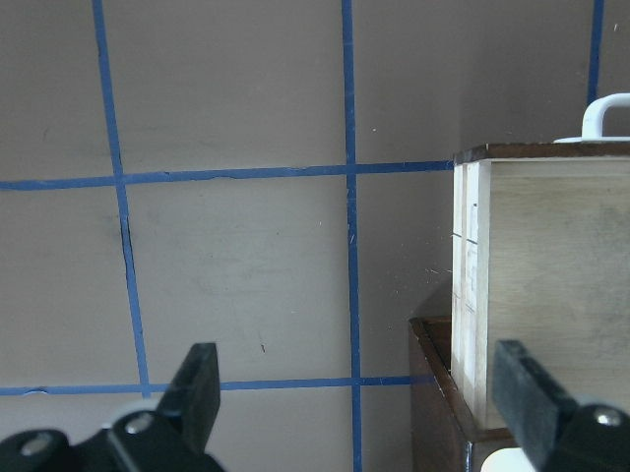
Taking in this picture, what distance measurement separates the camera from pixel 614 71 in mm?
444

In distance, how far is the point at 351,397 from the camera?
51.3 centimetres

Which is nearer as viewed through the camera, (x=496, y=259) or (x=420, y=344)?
(x=496, y=259)

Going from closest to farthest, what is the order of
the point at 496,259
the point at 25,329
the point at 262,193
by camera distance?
the point at 496,259 → the point at 262,193 → the point at 25,329

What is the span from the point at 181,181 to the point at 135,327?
0.170 metres

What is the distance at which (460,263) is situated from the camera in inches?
13.90

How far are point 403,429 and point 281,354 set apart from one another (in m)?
0.164

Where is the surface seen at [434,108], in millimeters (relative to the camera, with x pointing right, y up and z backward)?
(110, 124, -452)

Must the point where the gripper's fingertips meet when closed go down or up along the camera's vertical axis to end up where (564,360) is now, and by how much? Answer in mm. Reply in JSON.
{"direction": "down", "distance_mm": 61}

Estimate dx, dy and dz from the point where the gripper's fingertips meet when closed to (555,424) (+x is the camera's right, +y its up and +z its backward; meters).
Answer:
(0.041, -0.004, 0.056)

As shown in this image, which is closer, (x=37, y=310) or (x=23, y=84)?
(x=23, y=84)

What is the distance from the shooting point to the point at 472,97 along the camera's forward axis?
1.476 ft

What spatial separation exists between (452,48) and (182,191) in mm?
301

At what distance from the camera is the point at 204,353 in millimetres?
134

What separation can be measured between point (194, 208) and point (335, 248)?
15.1cm

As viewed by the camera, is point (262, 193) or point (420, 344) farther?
point (262, 193)

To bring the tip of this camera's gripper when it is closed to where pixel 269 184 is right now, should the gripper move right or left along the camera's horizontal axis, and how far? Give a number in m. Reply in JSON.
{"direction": "left", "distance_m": 0.066}

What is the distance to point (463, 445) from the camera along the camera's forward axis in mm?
310

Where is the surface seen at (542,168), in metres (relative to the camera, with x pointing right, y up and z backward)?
(0.165, 0.050, -0.344)

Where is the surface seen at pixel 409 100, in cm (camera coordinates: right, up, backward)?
(8.6, 13.2, -45.1)

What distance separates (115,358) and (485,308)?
401 millimetres

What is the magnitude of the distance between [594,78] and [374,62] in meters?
0.214

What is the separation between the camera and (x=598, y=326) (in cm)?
36.2

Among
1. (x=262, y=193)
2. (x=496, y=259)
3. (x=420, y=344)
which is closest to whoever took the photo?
(x=496, y=259)

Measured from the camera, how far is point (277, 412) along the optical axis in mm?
518

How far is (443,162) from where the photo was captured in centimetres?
46.2

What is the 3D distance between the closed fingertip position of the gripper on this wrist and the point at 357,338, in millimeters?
349
